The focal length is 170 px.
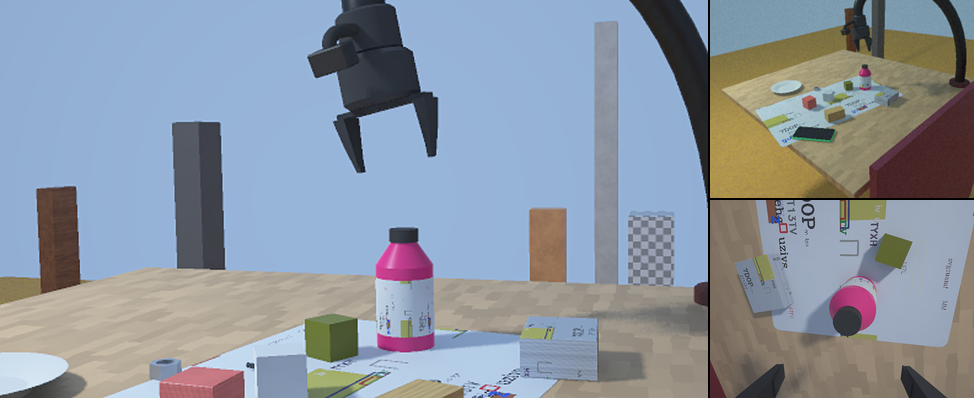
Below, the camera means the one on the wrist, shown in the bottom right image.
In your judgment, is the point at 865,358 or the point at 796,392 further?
the point at 796,392

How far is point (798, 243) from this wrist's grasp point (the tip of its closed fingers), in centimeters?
23.3

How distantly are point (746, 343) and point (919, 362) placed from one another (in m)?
0.366

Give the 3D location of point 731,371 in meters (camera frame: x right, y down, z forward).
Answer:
(-0.279, 0.183, 0.415)

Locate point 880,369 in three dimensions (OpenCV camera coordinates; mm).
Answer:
(76, 138, 323)

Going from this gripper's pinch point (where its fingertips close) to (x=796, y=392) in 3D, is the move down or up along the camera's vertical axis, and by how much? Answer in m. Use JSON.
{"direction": "down", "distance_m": 0.170}

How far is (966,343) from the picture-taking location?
0.897ft

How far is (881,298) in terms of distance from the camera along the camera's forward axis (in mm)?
280

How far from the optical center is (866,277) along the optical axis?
0.274 m

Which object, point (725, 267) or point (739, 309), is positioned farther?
point (739, 309)

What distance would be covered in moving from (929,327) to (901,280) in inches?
3.73

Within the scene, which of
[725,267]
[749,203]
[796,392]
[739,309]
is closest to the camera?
[749,203]

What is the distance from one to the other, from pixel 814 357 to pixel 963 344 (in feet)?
0.903

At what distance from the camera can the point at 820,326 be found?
0.321 metres

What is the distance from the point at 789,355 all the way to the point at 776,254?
0.703ft

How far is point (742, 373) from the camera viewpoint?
1.342 feet

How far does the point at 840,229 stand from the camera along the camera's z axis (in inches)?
10.24

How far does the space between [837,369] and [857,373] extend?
0.042 m

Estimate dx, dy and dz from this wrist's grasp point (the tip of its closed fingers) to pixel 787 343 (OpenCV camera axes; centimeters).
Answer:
(-11.6, 4.5, 24.0)

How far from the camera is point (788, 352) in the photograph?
0.358 meters

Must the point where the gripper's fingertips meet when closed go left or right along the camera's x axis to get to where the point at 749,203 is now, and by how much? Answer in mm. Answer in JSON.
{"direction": "left", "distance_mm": 156}

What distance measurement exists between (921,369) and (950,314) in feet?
0.380

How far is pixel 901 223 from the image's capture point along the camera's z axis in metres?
0.240

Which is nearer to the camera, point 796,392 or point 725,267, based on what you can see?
point 725,267

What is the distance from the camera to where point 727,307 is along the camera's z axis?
35.5cm

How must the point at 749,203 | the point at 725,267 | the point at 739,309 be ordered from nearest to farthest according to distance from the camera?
the point at 749,203 < the point at 725,267 < the point at 739,309

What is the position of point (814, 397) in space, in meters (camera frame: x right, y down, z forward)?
(-0.064, 0.229, 0.383)
